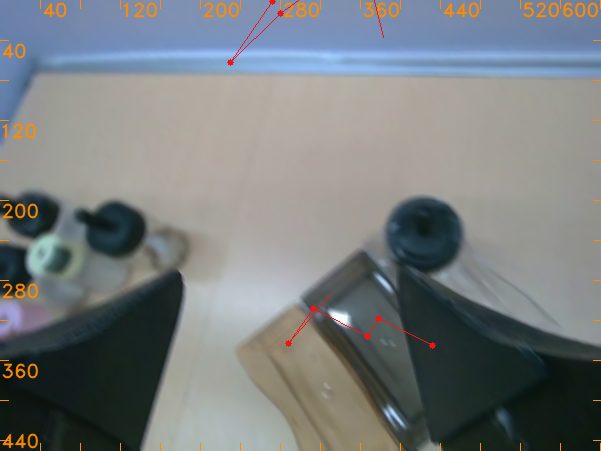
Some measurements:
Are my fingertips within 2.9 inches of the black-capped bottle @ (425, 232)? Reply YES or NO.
NO
